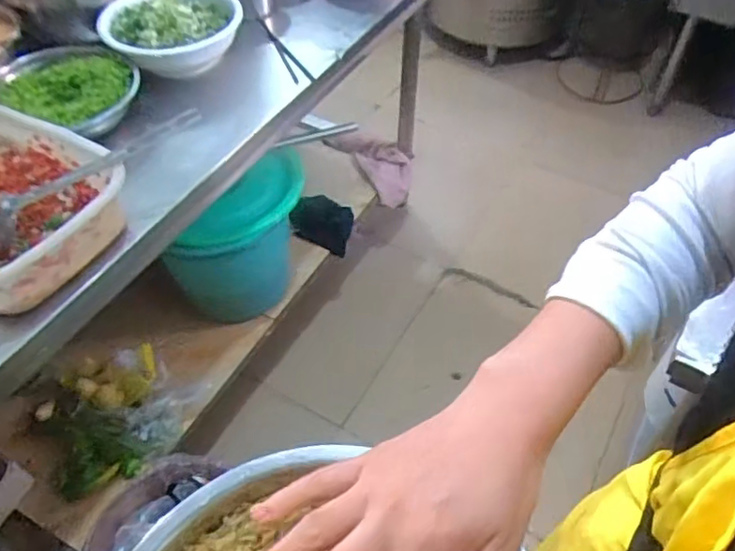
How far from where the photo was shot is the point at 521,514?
0.932ft

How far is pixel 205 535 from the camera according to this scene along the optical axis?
0.34 m

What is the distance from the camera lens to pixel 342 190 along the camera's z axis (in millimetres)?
1674

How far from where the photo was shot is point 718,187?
342 millimetres

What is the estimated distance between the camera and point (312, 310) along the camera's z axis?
1.59m

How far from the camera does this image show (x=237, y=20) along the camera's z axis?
1.09 m

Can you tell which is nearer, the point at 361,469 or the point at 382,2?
the point at 361,469

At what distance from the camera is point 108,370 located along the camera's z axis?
1313 mm

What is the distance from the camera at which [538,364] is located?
33.1cm

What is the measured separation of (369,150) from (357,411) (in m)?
0.81

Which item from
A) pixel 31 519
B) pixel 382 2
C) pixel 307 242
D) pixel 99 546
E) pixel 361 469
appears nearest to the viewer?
pixel 361 469

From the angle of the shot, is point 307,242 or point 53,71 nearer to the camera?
point 53,71

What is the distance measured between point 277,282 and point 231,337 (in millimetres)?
175

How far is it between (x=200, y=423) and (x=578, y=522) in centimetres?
107.1

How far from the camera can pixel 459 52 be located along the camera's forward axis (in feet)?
8.60

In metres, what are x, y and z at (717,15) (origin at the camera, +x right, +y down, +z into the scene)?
(1.309, -0.972, 2.180)

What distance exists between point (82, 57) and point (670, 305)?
100.6 centimetres

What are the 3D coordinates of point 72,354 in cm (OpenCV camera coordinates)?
(-60.8, 16.4, 127.7)

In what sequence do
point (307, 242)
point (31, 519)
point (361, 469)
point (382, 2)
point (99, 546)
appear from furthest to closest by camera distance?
point (307, 242) → point (382, 2) → point (31, 519) → point (99, 546) → point (361, 469)

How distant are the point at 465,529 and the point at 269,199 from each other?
1.08 meters

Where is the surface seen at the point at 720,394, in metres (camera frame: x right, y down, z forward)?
(0.180, 0.061, 0.297)

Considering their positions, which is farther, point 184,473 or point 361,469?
point 184,473

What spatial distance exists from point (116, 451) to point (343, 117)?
1535mm
